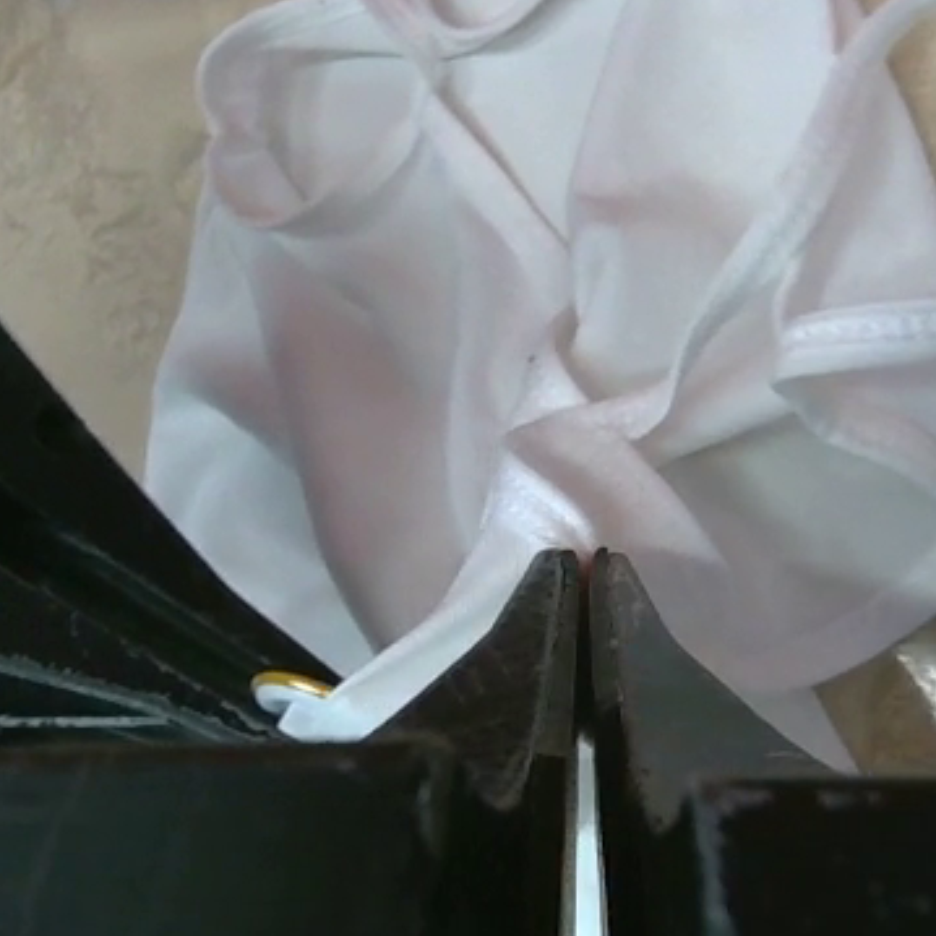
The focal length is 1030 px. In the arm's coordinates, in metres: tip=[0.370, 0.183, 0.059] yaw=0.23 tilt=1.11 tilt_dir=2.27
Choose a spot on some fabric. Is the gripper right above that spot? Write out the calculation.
Fabric: at (580, 259)
Where the gripper would land: (751, 562)
Offset right in the image ≈ -0.025 m
Offset up in the image ≈ 0.054 m
Image right, in the arm's axes = (cos(yaw), sin(yaw)) = (cos(0.23), sin(0.23)) = (0.974, 0.228)
Image up, in the arm's axes = (-sin(yaw), cos(yaw)) = (-0.228, 0.974)
Move = offset right × image right + offset up × image up = -0.025 × (0.974, 0.228) + 0.054 × (-0.228, 0.974) = (-0.037, 0.047) m
Target = tip + move = (0.370, 0.183) + (-0.037, 0.047) = (0.333, 0.230) m
Distance to move = √((-0.037)² + 0.047²) = 0.060 m
Lined up (within 0.02 m)? 0.060 ≥ 0.02, so no
